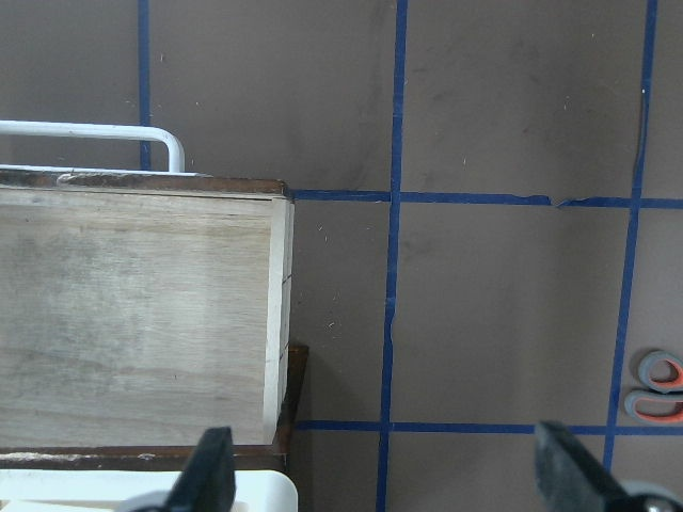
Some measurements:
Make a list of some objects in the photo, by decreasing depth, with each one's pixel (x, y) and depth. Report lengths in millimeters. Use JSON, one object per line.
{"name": "wooden box", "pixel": [136, 309], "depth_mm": 375}
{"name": "white plastic tray", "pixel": [20, 490], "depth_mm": 279}

